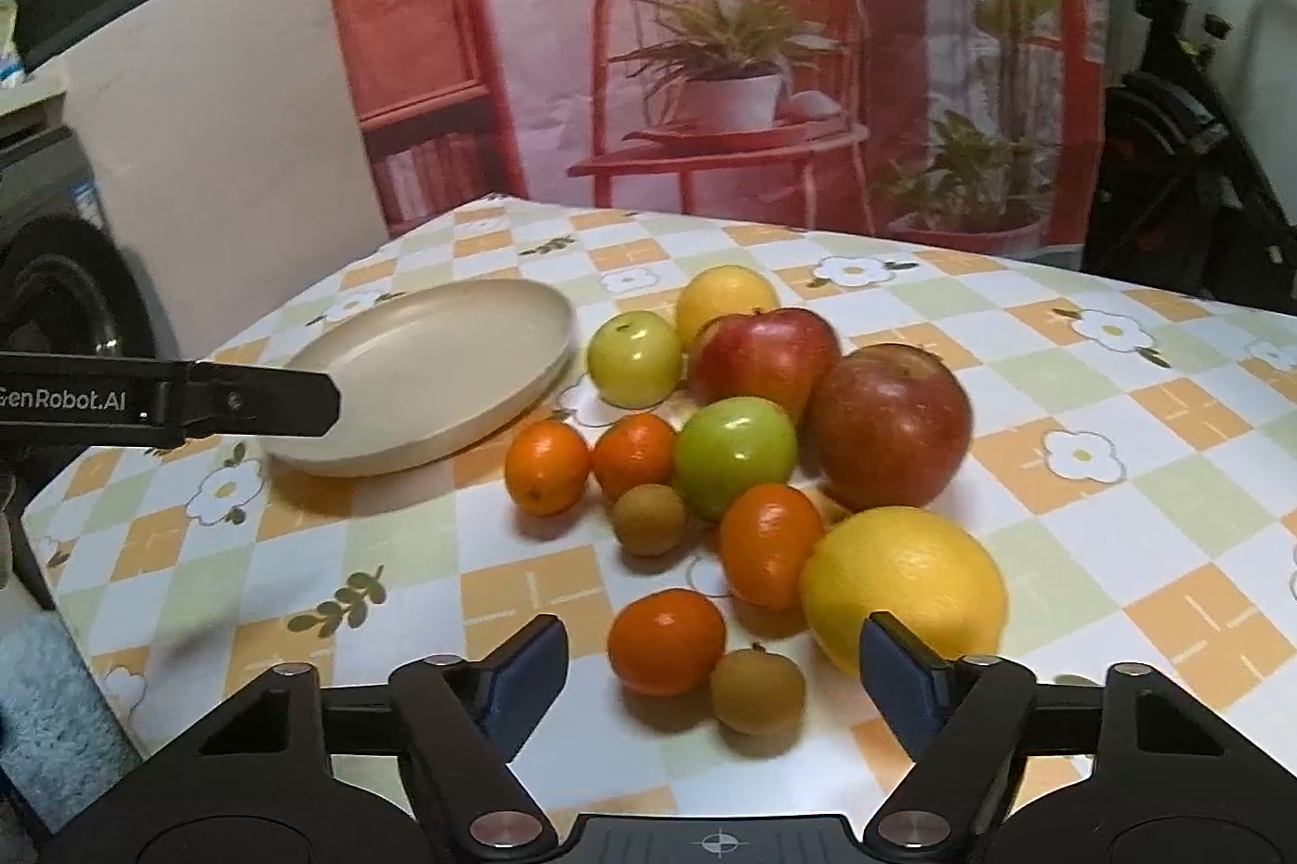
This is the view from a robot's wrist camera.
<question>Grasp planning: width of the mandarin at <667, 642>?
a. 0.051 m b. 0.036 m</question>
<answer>b.</answer>
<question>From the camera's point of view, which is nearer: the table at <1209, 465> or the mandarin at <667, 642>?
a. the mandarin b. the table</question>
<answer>a.</answer>
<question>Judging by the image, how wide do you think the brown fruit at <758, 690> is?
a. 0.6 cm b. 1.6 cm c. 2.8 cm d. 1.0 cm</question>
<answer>c.</answer>
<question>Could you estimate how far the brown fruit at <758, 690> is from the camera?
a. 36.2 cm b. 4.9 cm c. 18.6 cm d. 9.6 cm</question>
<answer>c.</answer>
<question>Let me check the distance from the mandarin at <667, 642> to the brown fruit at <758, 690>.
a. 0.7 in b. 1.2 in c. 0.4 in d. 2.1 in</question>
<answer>b.</answer>
